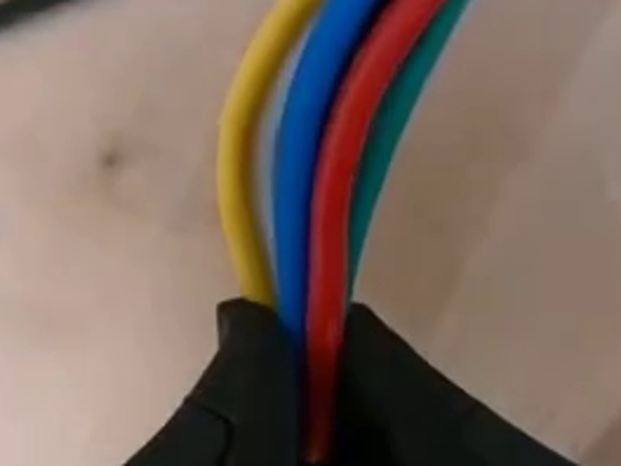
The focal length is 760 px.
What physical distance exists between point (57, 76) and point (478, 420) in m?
0.08

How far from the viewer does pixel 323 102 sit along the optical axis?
0.09 meters

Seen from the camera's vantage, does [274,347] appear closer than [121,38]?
Yes

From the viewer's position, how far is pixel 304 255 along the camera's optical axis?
9.4 cm

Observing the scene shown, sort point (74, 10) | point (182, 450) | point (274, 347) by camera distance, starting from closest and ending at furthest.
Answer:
point (182, 450) → point (274, 347) → point (74, 10)

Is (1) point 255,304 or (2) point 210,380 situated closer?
(2) point 210,380

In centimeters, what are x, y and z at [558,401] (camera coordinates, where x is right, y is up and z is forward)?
(4.0, -2.8, 12.9)

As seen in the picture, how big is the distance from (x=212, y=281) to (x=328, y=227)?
38mm

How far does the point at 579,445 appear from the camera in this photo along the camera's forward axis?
0.428 ft

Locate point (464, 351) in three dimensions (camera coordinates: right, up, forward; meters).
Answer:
(0.025, -0.019, 0.127)

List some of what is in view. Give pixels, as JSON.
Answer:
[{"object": "cables", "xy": [346, 92]}]

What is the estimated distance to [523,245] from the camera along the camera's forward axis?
124 mm

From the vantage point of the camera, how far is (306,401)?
9.1cm

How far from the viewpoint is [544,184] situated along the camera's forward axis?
122mm

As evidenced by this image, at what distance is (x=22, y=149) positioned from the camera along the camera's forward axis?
119 mm

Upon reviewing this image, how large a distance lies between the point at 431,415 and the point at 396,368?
0.041 ft

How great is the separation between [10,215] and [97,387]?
32 millimetres

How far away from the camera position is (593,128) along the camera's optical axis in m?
0.12
